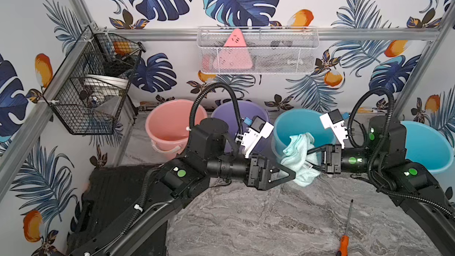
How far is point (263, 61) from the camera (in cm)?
98.5
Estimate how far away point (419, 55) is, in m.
1.031
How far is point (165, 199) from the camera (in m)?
0.475
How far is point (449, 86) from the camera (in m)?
0.914
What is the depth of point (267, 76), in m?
1.123
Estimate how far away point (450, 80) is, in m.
0.883
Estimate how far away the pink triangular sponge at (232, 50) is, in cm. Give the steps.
True size ≈ 12.4 cm
Edges: (232, 30), (232, 69)
Size in pixels = 69 - 30 = 39 px
Focal length ≈ 270 px
Distance from the camera = focal length · true size / size in pixels = 270 · 12.4 / 39 = 85.8 cm
